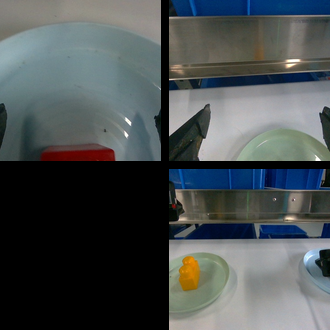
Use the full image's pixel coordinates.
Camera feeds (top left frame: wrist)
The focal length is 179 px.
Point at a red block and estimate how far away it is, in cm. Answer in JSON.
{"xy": [78, 159], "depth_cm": 8.4}
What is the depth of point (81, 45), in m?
0.129
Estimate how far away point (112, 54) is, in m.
0.129
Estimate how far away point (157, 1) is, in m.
0.154
